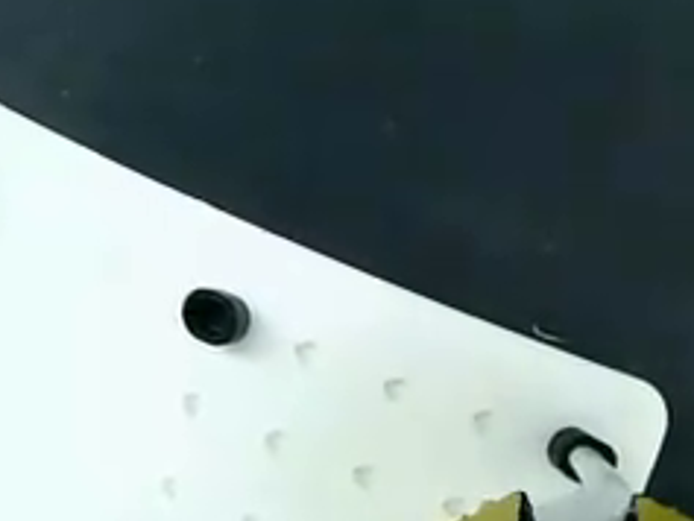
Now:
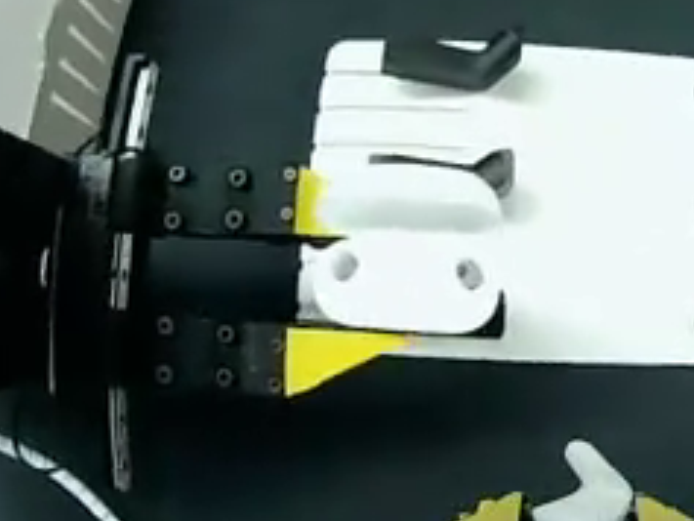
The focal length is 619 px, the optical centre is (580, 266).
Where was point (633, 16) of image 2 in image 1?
[189, 66]
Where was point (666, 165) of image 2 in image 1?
[90, 451]
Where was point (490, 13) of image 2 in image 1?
out of view
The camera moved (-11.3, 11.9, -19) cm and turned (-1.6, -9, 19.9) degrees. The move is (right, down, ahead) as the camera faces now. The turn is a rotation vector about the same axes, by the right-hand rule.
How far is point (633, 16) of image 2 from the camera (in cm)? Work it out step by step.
Same point in image 1: (189, 66)
Lens distortion: too large to triangulate
Depth ≈ 32.3 cm
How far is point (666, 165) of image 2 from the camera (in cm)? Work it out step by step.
Same point in image 1: (90, 451)
Lens distortion: too large to triangulate
Depth ≈ 30.5 cm
